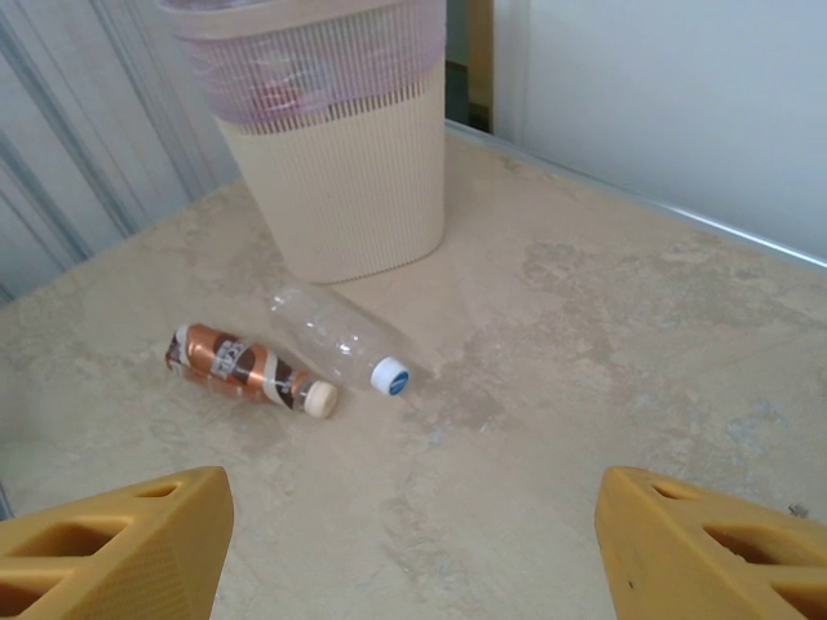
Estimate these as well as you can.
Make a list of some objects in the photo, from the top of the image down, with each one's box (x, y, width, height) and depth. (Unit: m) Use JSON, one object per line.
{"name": "beige trash can", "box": [160, 0, 286, 283], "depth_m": 0.438}
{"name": "striped curtain", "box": [0, 0, 239, 305], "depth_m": 0.697}
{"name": "clear plastic bottle", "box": [270, 282, 140, 113], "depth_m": 0.470}
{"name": "brown labeled plastic bottle", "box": [165, 324, 172, 94], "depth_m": 0.460}

